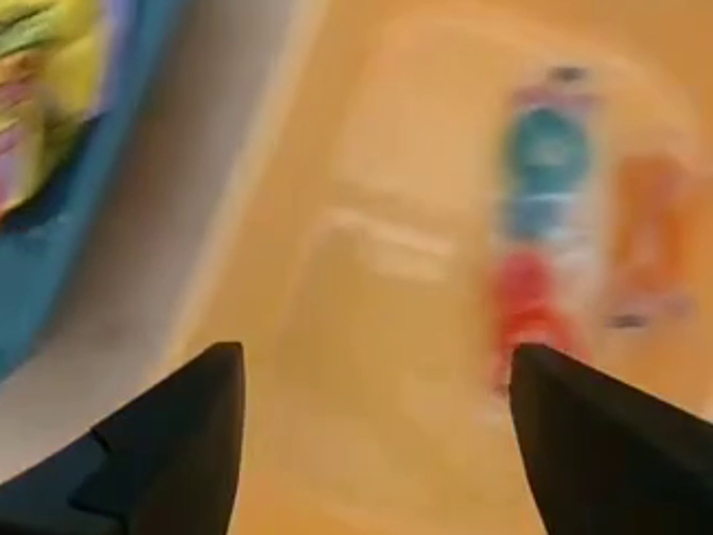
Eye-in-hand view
Operator: In this photo, does the spot at column 652, row 257 lie less than 420 mm from the point the shot was taken from?
(1) Yes
(2) No
Robot: 1
Operator: distance from camera to the spot at column 687, row 233?
(1) 505 mm
(2) 232 mm
(3) 2390 mm
(4) 1099 mm
Robot: 2
Operator: In this picture, how far from the camera is the spot at column 97, row 97?
(1) 443 mm
(2) 225 mm
Robot: 2
